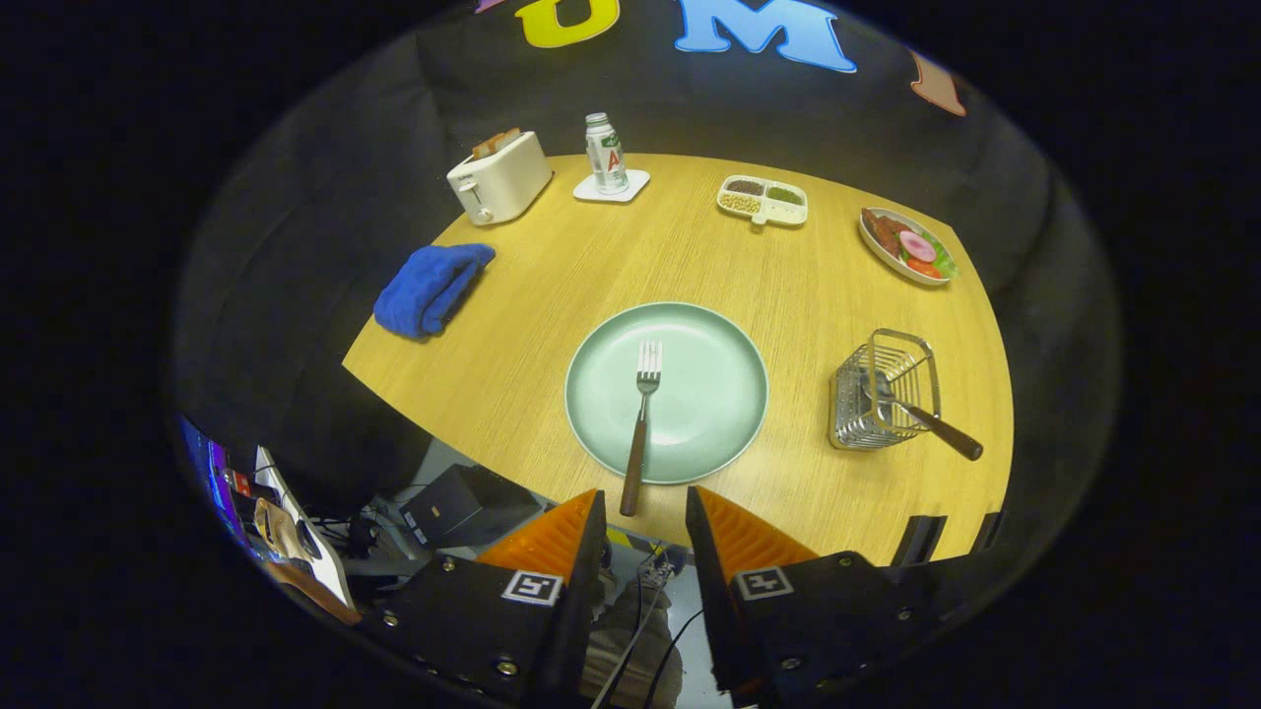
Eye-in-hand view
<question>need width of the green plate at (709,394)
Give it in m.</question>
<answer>It's about 0.211 m across.</answer>
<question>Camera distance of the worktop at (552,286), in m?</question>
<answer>About 0.445 m from the camera.</answer>
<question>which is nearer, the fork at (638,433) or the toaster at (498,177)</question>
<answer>It's the fork.</answer>
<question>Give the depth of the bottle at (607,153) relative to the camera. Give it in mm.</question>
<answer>448 mm, roughly.</answer>
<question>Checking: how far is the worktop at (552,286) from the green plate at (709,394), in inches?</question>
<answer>It's about 11.2 in.</answer>
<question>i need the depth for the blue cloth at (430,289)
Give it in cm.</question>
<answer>The blue cloth at (430,289) sits about 38.9 cm away.</answer>
